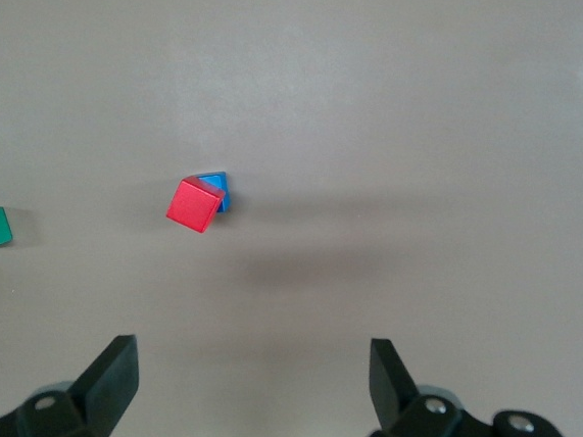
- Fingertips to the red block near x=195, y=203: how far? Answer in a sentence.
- I estimate 31.1 cm.
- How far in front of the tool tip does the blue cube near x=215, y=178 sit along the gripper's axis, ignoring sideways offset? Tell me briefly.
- About 35.1 cm along the axis.
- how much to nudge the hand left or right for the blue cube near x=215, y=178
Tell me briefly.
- Around 7.2 cm left.
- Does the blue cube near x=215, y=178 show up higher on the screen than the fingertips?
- Yes.
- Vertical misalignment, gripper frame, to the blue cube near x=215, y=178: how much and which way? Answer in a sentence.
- Jog 5.1 cm up.
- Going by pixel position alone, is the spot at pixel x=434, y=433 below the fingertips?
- Yes.
